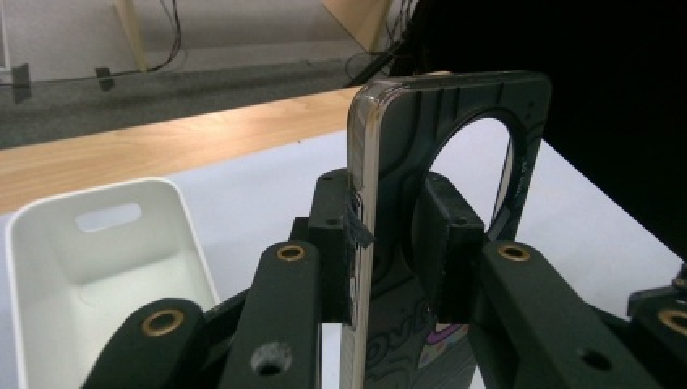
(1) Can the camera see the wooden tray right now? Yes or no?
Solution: no
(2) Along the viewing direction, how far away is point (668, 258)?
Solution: 19 inches
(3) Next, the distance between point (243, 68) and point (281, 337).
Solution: 68 inches
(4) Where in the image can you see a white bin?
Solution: (98, 268)
